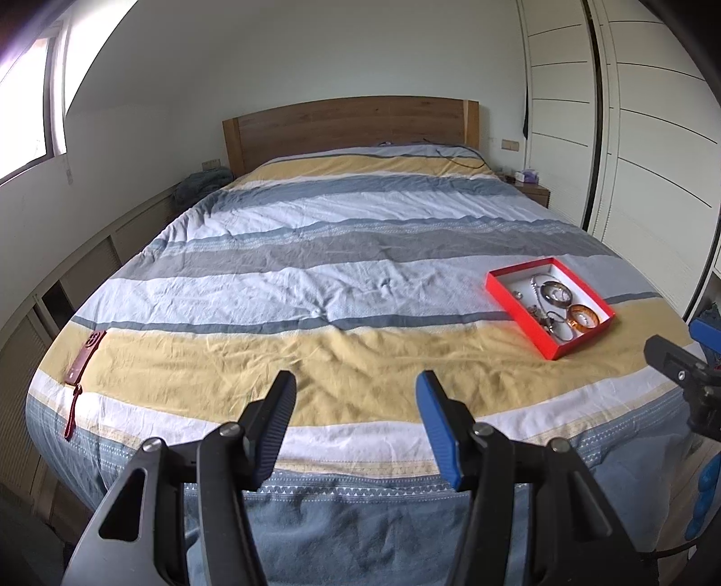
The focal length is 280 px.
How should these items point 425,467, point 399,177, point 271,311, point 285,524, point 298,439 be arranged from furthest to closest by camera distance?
1. point 399,177
2. point 271,311
3. point 298,439
4. point 425,467
5. point 285,524

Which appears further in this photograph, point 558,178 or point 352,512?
point 558,178

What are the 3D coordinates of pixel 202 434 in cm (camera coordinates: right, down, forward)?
(-19.3, 16.4, 27.9)

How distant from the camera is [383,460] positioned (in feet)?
0.829

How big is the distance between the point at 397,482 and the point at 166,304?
564 mm

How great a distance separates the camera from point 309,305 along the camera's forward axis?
0.478 meters

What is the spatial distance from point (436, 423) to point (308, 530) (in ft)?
0.628

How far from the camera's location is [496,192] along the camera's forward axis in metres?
1.073

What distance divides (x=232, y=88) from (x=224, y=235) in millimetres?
1530

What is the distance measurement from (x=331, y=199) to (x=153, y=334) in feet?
2.616

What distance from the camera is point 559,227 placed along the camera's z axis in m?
0.716

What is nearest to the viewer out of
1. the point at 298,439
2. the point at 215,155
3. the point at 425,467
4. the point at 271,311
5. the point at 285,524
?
the point at 285,524

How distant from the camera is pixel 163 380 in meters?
0.347

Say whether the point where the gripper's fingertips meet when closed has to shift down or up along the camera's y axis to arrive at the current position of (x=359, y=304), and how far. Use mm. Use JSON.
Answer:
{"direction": "up", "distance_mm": 33}

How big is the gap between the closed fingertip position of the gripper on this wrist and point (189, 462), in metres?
0.086

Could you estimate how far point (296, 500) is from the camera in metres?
0.203

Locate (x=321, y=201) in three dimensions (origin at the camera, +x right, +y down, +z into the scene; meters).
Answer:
(-0.136, -0.388, 0.994)

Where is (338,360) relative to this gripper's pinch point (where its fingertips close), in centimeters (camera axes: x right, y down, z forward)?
(-2.6, 4.4, 24.6)

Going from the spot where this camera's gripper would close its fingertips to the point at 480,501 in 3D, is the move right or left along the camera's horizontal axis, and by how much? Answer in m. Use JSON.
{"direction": "right", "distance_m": 0.030}

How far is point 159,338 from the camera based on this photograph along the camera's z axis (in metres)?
0.419

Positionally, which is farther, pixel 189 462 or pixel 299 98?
pixel 299 98

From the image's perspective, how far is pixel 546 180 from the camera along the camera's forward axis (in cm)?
155.2

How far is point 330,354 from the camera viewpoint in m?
0.386

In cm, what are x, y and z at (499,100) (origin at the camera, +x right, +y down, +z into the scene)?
(109.3, -155.1, 147.1)

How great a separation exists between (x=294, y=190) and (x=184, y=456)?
50.27 inches

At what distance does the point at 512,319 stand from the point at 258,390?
413 millimetres

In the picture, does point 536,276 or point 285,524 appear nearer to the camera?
point 285,524
